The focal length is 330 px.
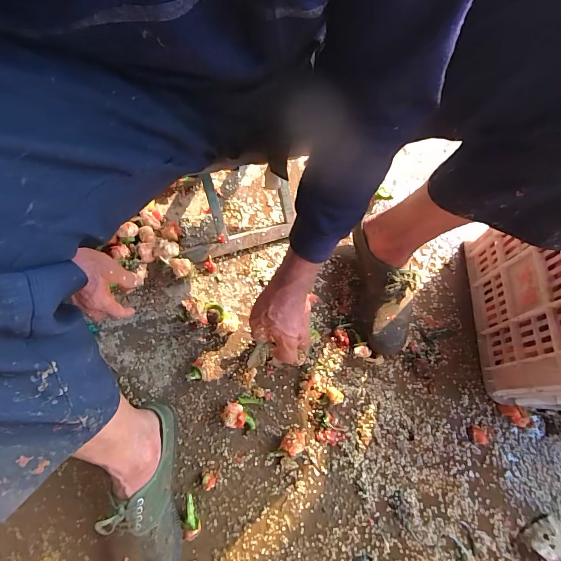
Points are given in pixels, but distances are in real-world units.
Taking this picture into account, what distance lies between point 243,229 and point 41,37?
1.530 ft

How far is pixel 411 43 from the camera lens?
22.7 centimetres

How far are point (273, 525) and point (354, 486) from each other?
13.3 cm

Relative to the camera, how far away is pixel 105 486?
51.3cm

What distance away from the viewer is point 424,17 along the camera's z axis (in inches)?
8.30

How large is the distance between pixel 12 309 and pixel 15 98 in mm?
134

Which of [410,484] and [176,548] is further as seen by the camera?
[410,484]

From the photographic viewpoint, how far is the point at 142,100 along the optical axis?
294 mm

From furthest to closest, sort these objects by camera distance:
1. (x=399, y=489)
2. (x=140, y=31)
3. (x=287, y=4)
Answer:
(x=399, y=489), (x=140, y=31), (x=287, y=4)

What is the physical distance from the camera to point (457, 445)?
1.762 ft

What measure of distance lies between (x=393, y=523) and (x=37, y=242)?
577 millimetres

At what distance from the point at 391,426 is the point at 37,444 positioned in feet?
1.581

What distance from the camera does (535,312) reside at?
1.577 ft

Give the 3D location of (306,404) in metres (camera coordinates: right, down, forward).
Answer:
(0.044, 0.208, 0.559)

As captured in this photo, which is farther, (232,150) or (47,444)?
(232,150)

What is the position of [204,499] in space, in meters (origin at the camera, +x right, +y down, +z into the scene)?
(-0.116, 0.334, 0.507)

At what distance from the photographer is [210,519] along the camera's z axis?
1.635 feet

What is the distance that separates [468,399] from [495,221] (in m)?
0.327

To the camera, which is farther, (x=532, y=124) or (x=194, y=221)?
(x=194, y=221)

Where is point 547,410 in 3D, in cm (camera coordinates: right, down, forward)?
(44.5, 21.6, 55.3)

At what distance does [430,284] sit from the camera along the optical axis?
65.4 centimetres

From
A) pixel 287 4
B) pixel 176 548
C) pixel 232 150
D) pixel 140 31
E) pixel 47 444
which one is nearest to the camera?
pixel 287 4

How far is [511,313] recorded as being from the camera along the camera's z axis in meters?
0.526
